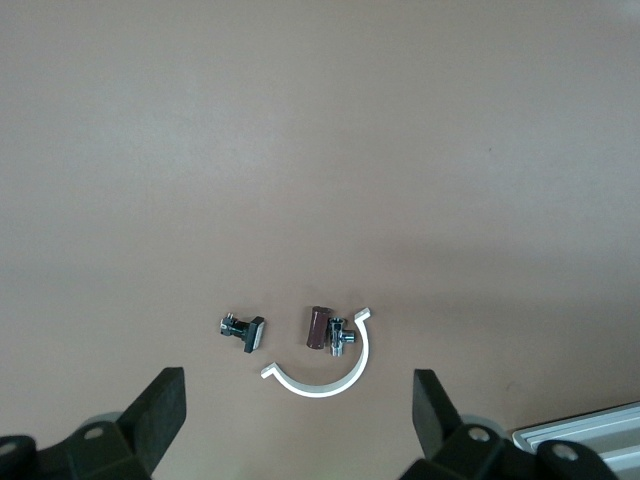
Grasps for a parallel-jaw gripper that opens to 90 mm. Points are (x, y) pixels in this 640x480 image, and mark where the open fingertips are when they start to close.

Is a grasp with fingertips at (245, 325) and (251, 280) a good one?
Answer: No

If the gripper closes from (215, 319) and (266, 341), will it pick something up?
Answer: Yes

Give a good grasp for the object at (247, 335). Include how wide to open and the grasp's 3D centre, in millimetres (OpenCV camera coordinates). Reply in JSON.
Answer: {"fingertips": [[242, 349], [255, 314]], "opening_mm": 62, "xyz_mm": [-117, 138, 610]}

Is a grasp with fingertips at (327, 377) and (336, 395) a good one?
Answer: Yes

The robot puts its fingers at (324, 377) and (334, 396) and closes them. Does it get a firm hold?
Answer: Yes

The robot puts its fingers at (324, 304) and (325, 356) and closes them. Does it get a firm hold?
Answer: Yes

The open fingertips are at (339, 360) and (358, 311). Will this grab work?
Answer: No

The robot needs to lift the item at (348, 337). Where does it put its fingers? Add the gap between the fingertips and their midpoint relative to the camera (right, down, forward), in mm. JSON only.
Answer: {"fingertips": [[319, 352], [339, 310]], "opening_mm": 77, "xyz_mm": [10, 138, 612]}

